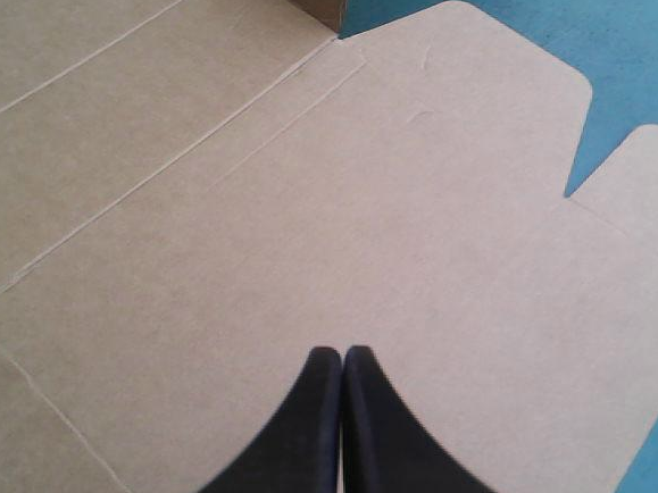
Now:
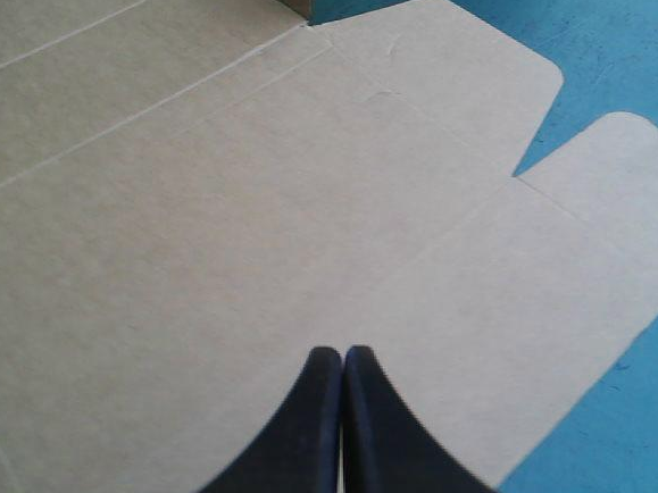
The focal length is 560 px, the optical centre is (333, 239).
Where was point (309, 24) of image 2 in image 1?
[340, 37]
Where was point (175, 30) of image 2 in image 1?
[204, 46]
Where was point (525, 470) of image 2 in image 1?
hidden
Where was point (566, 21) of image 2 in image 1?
[595, 26]
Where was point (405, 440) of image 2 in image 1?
on the gripper
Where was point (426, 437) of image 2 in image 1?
on the gripper
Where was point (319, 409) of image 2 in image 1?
on the gripper
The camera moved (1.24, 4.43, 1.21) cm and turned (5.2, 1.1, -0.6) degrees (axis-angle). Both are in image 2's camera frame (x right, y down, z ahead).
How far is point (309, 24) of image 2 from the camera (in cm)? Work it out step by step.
In image 1: (340, 37)
Lens distortion: small
Without the rotation = (340, 37) rotated by (-5.2, -1.1, 0.6) degrees = (331, 93)
Parallax in y = 93 - 24 = 69 px
Pixels from centre = 93 - 239 = -146 px
Depth = (focal length * move down - pixels from centre * move ahead) / parallax = (560 * 4.43 - (-146) * 1.21) / 69 = (2480.8 - (-176.66)) / 69 = 2657.46 / 69 = 38.5 cm
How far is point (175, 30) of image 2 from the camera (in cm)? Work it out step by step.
In image 1: (204, 46)
Lens distortion: small
Without the rotation = (204, 46) rotated by (-5.2, -1.1, 0.6) degrees = (198, 99)
Parallax in y = 99 - 30 = 69 px
Pixels from centre = 99 - 239 = -140 px
Depth = (focal length * move down - pixels from centre * move ahead) / parallax = (560 * 4.43 - (-140) * 1.21) / 69 = (2480.8 - (-169.4)) / 69 = 2650.2 / 69 = 38.4 cm
